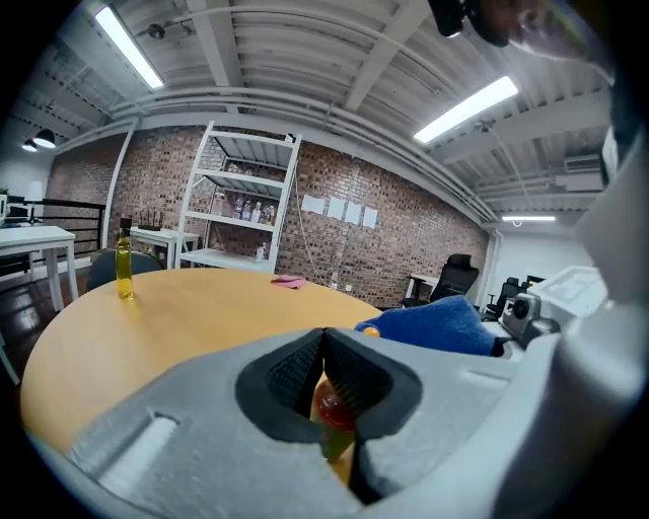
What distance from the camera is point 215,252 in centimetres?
162.0

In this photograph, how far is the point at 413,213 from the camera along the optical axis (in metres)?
2.47

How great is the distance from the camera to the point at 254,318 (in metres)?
0.38

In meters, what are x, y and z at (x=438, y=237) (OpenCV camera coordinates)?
(2.370, -0.373, 2.699)

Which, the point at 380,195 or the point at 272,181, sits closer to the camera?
the point at 272,181

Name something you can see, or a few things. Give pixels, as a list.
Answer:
- small orange-capped bottle (332, 414)

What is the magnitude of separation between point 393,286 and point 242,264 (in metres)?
2.41

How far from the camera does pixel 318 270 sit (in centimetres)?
219.0

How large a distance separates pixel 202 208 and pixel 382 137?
2.69 metres

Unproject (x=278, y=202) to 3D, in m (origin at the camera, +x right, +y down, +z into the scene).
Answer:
(-0.605, -0.723, 1.949)

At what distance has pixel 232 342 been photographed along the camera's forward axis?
264 mm

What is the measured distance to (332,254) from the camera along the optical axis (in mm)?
2205

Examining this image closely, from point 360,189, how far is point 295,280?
1935 millimetres

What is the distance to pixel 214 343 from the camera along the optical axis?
0.24 m

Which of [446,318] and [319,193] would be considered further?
[319,193]

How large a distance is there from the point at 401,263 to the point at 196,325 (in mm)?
2806

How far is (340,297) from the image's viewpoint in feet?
2.32

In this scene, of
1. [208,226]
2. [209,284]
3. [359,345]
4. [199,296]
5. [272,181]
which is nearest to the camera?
[359,345]
